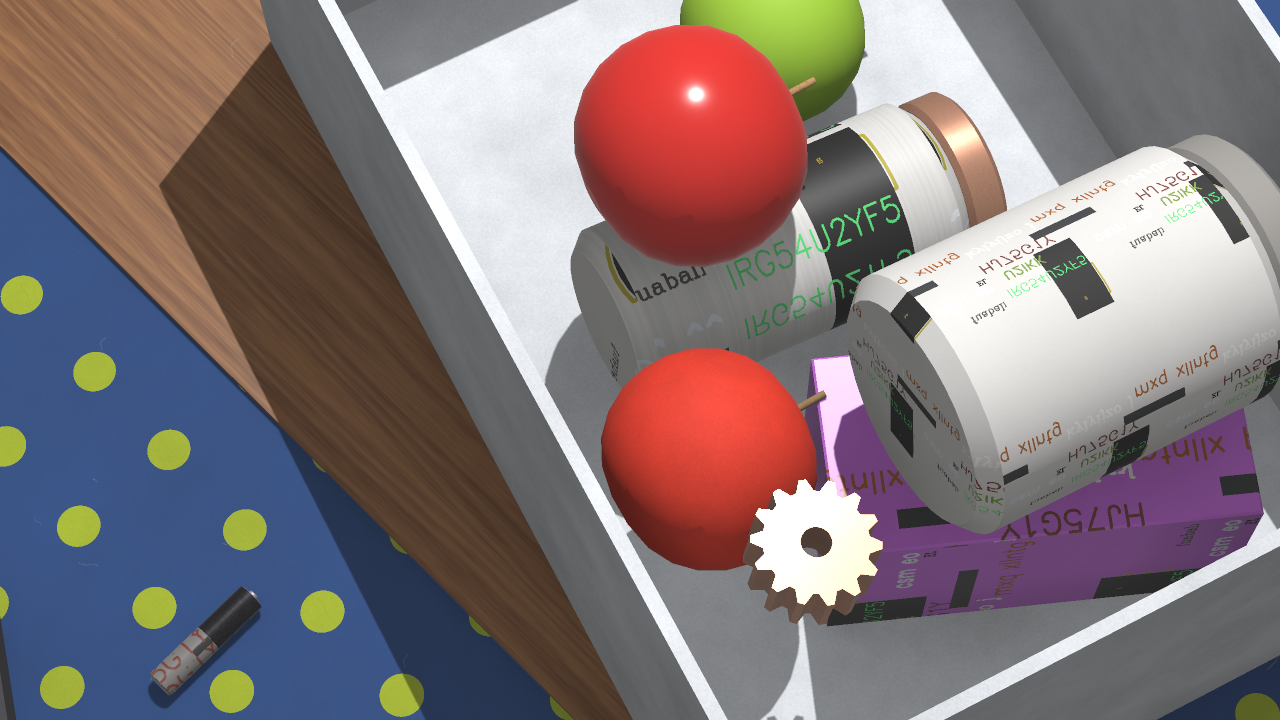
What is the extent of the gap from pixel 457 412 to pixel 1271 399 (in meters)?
0.290

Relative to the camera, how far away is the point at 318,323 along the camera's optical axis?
1088 mm

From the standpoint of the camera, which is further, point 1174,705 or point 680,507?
point 1174,705

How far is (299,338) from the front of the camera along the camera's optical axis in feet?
3.562

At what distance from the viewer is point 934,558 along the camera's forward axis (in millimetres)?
980

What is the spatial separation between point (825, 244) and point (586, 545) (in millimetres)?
153

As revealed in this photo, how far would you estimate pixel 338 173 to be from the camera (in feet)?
3.643

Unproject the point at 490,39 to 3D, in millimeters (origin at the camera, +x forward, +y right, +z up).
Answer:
(1127, -56, 120)

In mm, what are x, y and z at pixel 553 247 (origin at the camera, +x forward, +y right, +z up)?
(1095, -32, 41)

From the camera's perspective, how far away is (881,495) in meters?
0.975

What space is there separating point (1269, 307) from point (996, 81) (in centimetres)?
22.9

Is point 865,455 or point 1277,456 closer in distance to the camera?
point 865,455

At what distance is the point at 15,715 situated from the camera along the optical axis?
40.66 inches

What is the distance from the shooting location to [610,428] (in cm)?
97.3

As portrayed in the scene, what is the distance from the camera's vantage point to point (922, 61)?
3.680ft

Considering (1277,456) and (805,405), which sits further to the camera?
(1277,456)

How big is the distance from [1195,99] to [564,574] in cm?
26.7
